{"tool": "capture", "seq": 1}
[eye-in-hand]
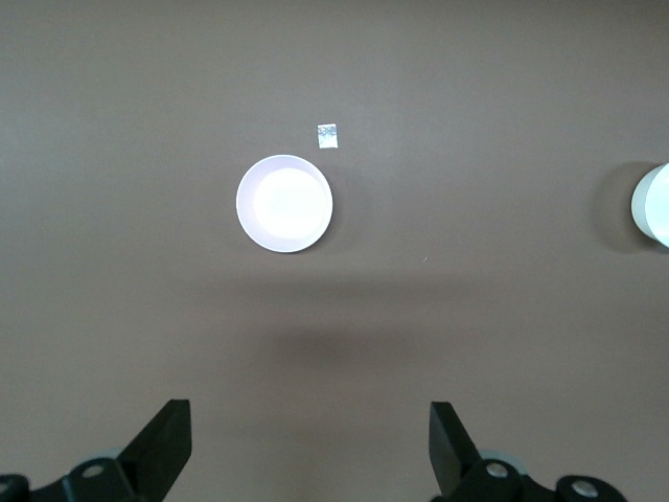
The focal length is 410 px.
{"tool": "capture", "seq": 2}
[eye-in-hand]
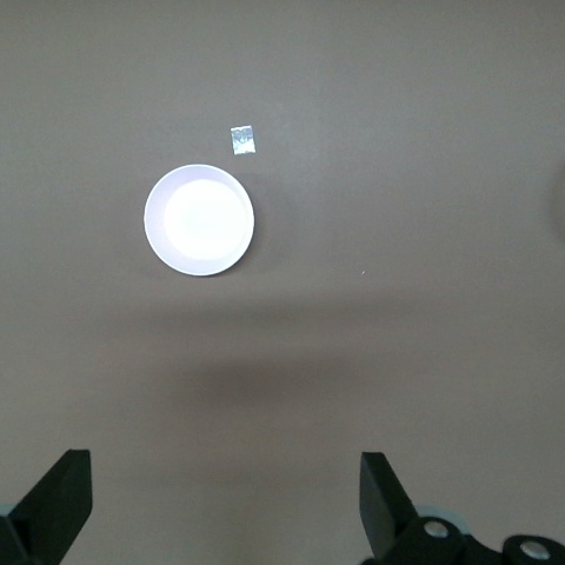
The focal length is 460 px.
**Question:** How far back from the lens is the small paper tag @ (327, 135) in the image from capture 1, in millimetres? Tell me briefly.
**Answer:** Maybe 528 millimeters.

